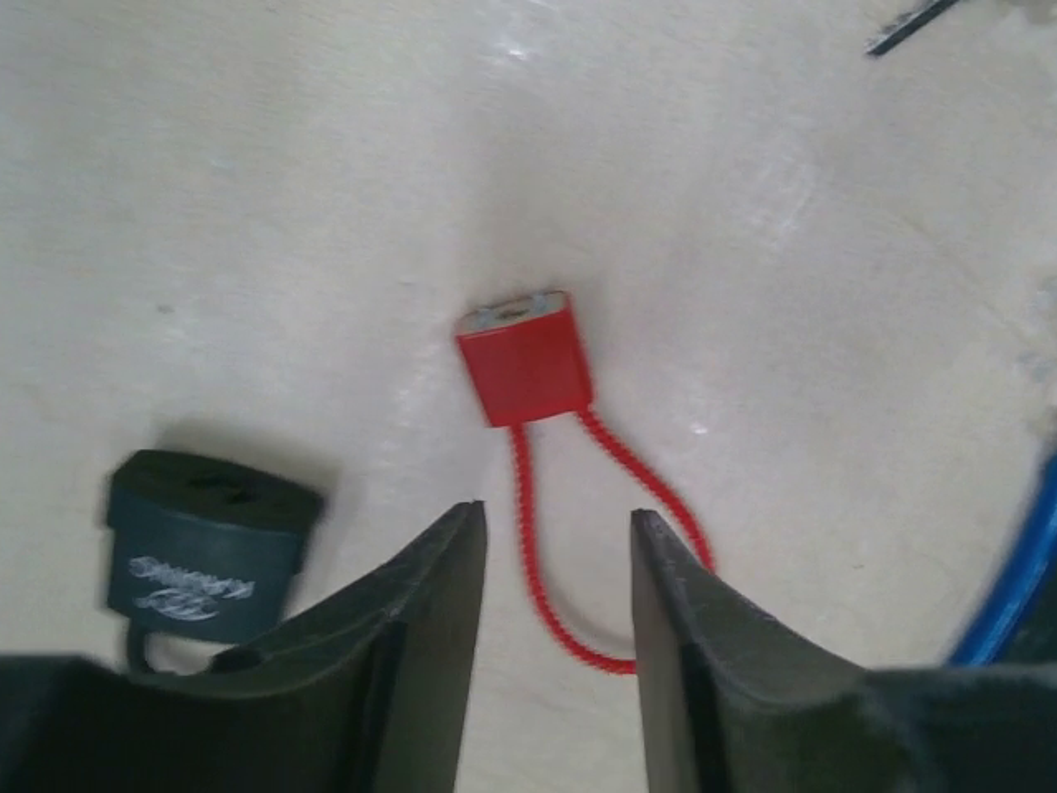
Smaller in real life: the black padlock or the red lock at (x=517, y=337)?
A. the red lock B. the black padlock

A.

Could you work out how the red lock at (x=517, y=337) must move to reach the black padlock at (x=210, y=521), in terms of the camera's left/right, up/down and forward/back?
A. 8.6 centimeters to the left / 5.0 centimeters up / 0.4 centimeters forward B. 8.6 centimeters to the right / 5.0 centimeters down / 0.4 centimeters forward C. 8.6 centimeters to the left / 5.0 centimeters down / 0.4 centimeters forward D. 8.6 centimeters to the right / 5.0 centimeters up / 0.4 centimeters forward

C.

